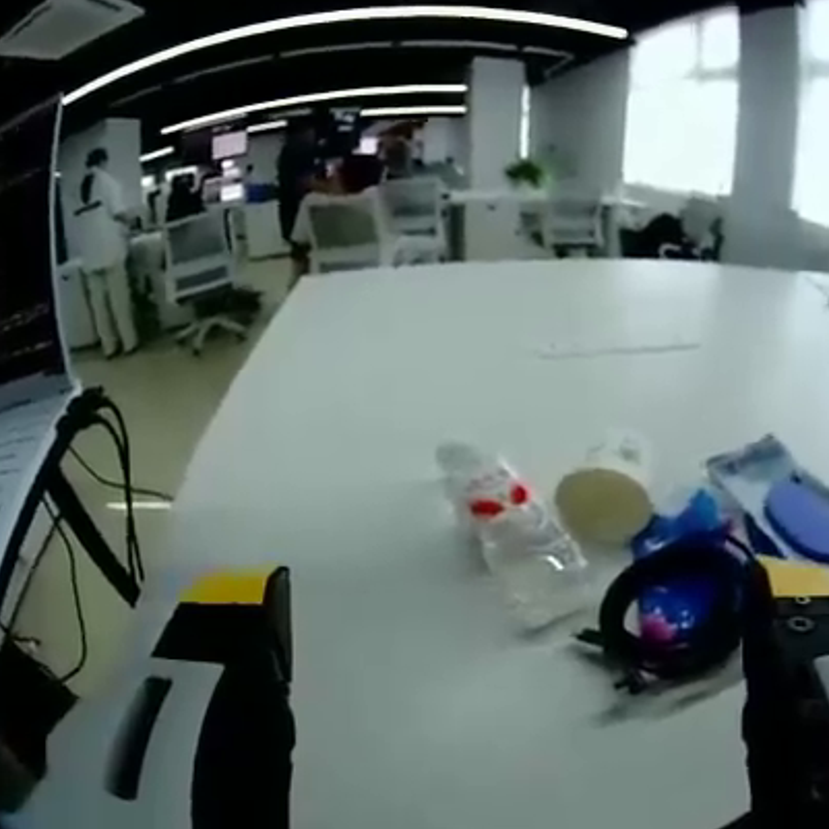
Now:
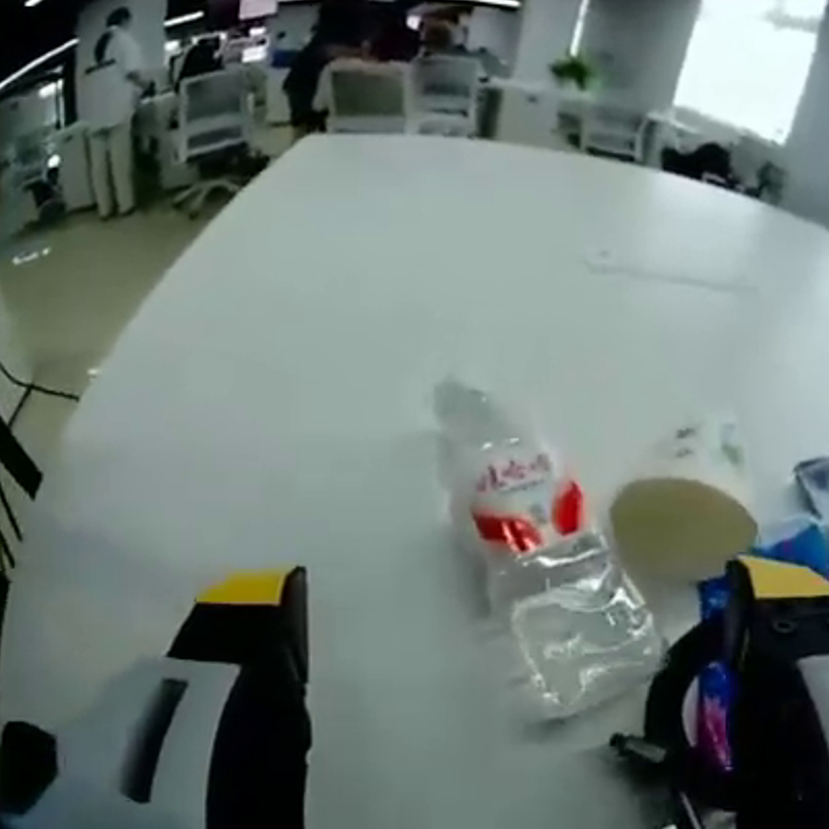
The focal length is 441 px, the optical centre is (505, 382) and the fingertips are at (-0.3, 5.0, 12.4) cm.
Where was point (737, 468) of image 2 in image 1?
[632, 462]
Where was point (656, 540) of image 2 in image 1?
[589, 514]
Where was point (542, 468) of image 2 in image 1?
[504, 474]
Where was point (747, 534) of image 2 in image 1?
[645, 501]
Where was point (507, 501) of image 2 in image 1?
[485, 493]
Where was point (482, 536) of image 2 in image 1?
[474, 516]
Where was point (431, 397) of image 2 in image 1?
[434, 455]
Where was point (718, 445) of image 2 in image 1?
[617, 449]
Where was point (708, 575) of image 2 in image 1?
[634, 532]
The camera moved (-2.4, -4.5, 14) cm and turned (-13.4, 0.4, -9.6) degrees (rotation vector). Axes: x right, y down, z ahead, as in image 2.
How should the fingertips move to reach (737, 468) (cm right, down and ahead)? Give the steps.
In image 1: (632, 462)
Lens distortion: too large to triangulate
Depth ≈ 18.9 cm
Right of the camera ≈ 11.2 cm
Down from the camera ≈ 4.1 cm
From the fingertips = (right, down, depth) − fingertips = (11.2, 4.1, 18.9) − (-0.3, 5.0, 12.4) = (11.5, -0.9, 6.5) cm
Between the fingers? no
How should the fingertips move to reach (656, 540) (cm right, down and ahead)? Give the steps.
In image 1: (589, 514)
Lens distortion: large, but it mostly cancels out here
Corrected for the turn = (589, 514) rotated by (13.4, -0.4, 9.6) degrees = (568, 419)
Disparity in y = 419 − 540 = -121 px
Pixels from centre = 419 − 382 = 37 px
Depth = (focal length × move down − pixels from centre × move ahead) ÷ disparity = (441 × (-4.5) − 37 × 14) ÷ (-121) = (-1984.5 − 518) ÷ (-121) = -2502.5 ÷ (-121) = 20.7 cm
Right of the camera ≈ 7.8 cm
Down from the camera ≈ 8.1 cm
From the fingertips = (right, down, depth) − fingertips = (7.8, 8.1, 20.7) − (-0.3, 5.0, 12.4) = (8.1, 3.1, 8.3) cm
Between the fingers? no
